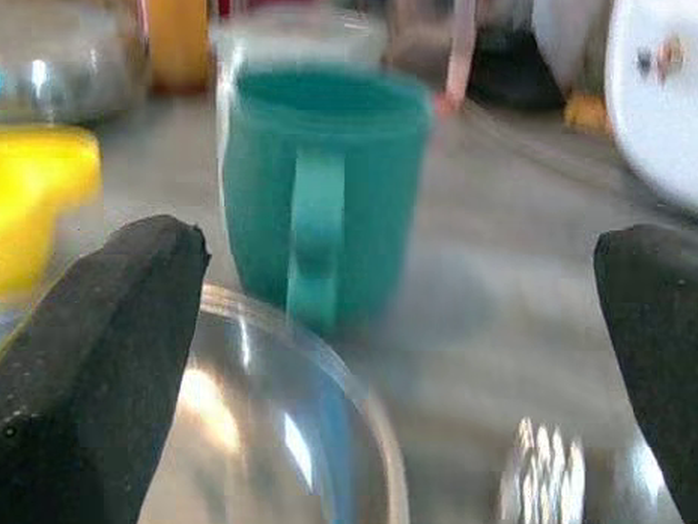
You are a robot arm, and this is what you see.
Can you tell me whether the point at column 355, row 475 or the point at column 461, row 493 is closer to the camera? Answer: point at column 355, row 475
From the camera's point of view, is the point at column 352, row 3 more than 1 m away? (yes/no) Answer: No
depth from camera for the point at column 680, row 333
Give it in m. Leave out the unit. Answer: 0.076
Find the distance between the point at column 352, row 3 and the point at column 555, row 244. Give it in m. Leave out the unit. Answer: 0.413
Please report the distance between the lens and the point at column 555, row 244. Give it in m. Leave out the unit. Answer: 0.332
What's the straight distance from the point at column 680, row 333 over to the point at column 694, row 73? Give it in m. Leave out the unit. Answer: 0.352
